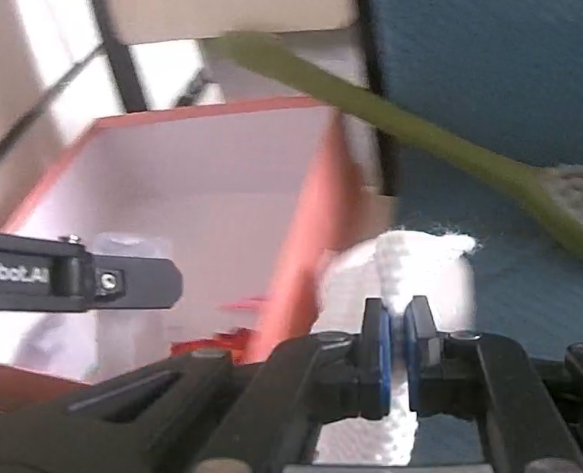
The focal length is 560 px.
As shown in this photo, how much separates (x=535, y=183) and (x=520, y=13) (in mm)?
145

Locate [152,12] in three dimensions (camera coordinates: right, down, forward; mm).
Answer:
(-158, -236, 567)

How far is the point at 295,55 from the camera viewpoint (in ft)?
1.669

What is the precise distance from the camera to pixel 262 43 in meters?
0.516

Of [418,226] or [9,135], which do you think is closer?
[418,226]

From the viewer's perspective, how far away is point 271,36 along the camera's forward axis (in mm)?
523

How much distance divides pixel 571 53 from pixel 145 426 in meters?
0.470

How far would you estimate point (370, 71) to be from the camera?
500 mm

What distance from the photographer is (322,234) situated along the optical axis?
445 millimetres

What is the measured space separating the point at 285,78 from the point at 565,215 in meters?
0.280

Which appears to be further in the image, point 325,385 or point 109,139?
point 109,139

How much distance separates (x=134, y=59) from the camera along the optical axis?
63.6 cm

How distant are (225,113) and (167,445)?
51.6 cm

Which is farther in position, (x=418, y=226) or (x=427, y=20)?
(x=418, y=226)

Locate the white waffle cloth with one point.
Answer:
(401,390)

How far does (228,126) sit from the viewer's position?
56.7 cm

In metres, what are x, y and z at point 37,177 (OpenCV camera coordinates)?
(-0.351, -0.071, 0.718)

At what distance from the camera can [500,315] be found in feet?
1.404
